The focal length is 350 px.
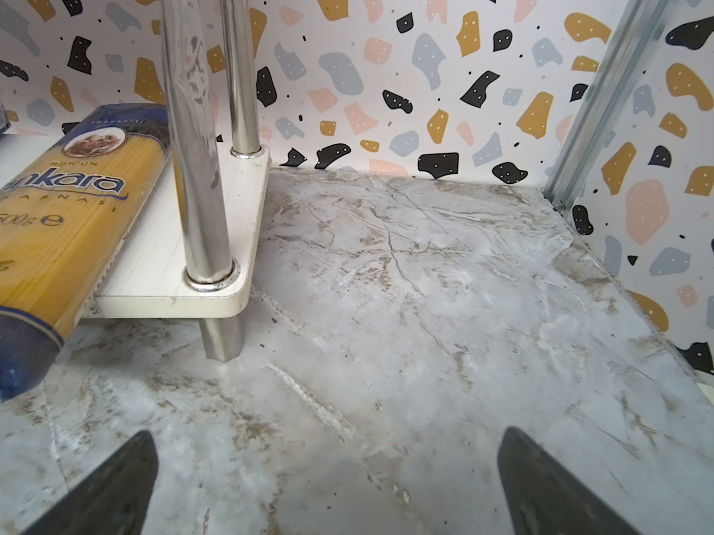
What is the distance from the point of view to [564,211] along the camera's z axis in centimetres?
50.2

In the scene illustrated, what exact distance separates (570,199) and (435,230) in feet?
0.812

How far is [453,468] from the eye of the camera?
201 millimetres

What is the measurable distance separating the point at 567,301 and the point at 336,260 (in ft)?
0.657

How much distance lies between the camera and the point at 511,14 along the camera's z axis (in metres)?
0.391

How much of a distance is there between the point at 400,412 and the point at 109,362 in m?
0.187

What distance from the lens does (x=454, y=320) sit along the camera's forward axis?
0.923 ft

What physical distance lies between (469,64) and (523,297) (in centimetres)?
27.4

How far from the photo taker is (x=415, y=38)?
40.1 cm

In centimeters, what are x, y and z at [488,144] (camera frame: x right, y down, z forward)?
(17.4, -15.5, 47.7)

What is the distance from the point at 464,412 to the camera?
0.226 meters

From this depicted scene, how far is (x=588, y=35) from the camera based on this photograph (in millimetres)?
405

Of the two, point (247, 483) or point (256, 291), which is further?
point (256, 291)

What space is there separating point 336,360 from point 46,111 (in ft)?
1.701

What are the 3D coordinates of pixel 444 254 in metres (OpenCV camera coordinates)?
(0.083, -0.013, 0.344)

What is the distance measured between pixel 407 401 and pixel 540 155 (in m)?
0.404

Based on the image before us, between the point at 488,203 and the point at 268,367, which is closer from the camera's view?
the point at 268,367

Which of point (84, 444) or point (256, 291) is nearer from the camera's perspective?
point (84, 444)

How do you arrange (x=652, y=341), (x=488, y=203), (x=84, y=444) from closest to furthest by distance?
(x=84, y=444)
(x=652, y=341)
(x=488, y=203)

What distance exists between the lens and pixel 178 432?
7.52 inches

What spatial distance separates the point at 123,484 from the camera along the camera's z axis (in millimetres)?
78

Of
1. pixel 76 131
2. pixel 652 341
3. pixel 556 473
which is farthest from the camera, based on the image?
pixel 652 341

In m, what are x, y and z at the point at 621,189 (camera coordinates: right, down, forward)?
(0.304, -0.086, 0.426)
